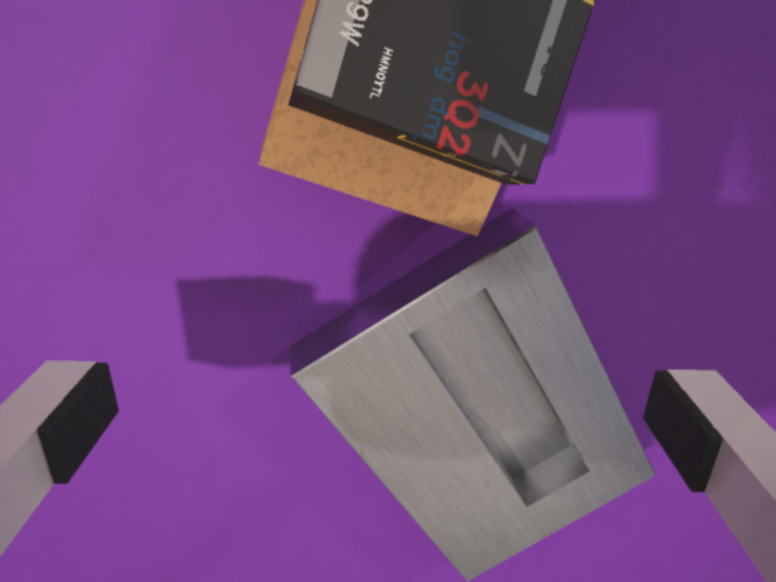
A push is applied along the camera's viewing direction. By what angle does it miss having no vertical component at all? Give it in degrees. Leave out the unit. 63
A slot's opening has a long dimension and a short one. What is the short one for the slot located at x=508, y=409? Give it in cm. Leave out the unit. 2.1
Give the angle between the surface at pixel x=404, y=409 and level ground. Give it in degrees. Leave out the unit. 0
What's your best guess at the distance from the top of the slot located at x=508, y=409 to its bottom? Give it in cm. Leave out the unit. 1.1
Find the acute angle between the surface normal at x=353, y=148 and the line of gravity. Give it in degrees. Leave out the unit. 0
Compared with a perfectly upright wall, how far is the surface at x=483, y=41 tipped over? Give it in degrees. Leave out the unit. 75
